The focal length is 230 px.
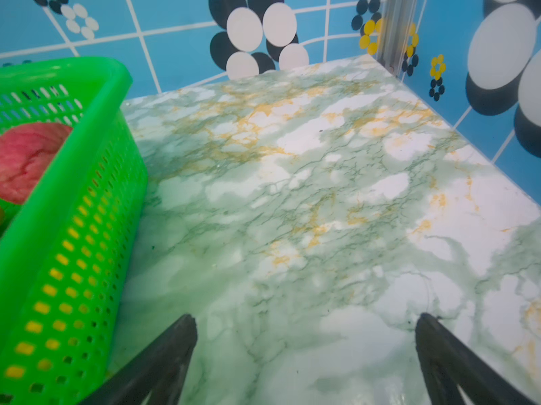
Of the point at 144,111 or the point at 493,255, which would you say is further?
the point at 144,111

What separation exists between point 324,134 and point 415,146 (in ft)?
0.33

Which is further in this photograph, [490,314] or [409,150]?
[409,150]

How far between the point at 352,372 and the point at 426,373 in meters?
0.06

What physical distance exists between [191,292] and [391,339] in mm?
138

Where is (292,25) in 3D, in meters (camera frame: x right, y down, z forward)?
(0.038, -0.270, 0.360)

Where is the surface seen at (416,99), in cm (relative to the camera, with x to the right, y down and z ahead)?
(19.3, -12.8, 27.0)

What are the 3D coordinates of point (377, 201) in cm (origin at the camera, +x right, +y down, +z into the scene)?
(9.7, -0.1, 19.1)

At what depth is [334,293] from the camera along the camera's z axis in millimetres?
155

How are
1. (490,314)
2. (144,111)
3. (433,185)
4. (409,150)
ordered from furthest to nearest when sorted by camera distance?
(144,111)
(409,150)
(433,185)
(490,314)

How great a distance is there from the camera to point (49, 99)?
235mm

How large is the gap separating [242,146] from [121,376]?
8.78 inches

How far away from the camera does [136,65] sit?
15.21 inches

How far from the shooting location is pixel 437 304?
0.14 metres

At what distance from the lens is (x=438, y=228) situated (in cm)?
16.5

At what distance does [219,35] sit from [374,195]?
34.1 centimetres

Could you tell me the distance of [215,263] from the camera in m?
0.18

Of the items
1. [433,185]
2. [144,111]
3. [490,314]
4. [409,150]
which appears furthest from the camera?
[144,111]

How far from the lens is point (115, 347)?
0.541 ft

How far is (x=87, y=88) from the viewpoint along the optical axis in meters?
0.23

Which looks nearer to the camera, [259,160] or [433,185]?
[433,185]

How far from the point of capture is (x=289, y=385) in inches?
5.19

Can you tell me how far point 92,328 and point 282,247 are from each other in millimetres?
122
